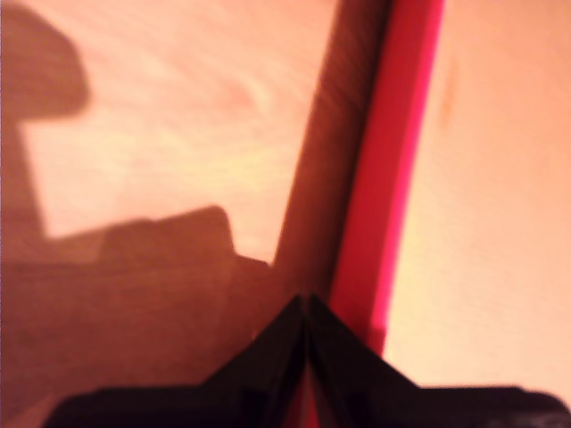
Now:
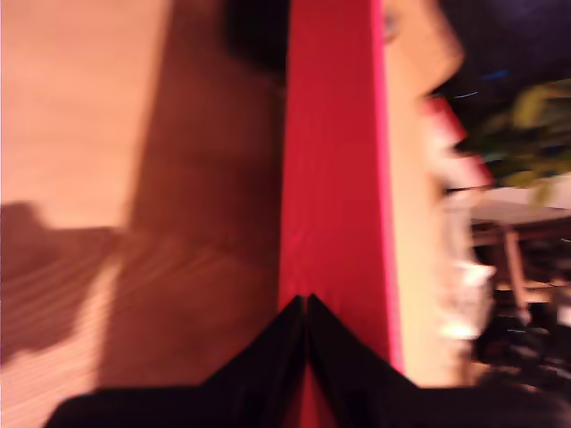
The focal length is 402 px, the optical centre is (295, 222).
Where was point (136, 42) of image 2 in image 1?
out of view
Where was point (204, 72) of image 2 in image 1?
out of view
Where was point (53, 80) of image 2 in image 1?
out of view
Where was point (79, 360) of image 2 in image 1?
[260, 251]
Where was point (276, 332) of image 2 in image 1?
on the gripper
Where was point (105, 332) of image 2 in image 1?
[290, 226]
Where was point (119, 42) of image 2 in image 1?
out of view
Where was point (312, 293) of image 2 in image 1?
on the gripper
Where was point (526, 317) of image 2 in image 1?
out of view
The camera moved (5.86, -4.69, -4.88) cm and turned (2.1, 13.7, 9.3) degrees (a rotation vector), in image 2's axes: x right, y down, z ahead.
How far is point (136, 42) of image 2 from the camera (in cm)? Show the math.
Match in image 1: out of view, so can't triangulate
Depth ≈ 26.2 cm
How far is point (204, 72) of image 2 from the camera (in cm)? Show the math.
Match in image 1: out of view, so can't triangulate
Depth ≈ 30.5 cm
